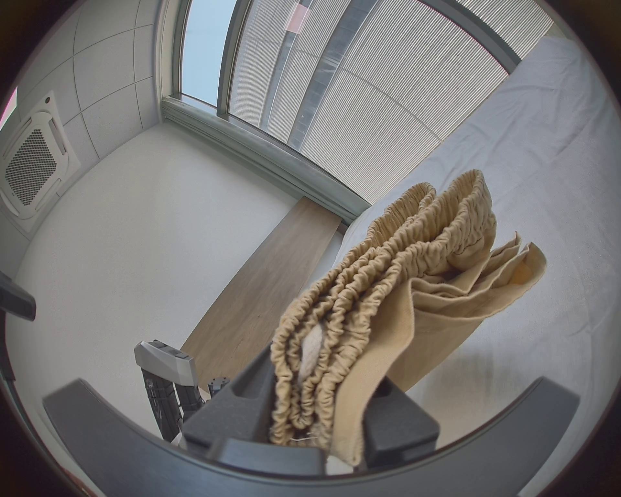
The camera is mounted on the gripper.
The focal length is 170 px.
Query: Does point (x=204, y=234) appear closer to the camera than point (x=209, y=345) in this picture?
A) No
B) Yes
Result: A) No
Query: Does point (x=257, y=334) appear closer to the camera than point (x=203, y=215) in this picture?
A) Yes
B) No
Result: A) Yes
Query: Does point (x=372, y=199) appear closer to the camera than point (x=160, y=233) in this picture?
A) No
B) Yes
Result: A) No
Query: How far does point (x=203, y=215) sit from point (x=209, y=345)?
A) 0.86 metres
B) 1.45 metres
Result: A) 0.86 metres
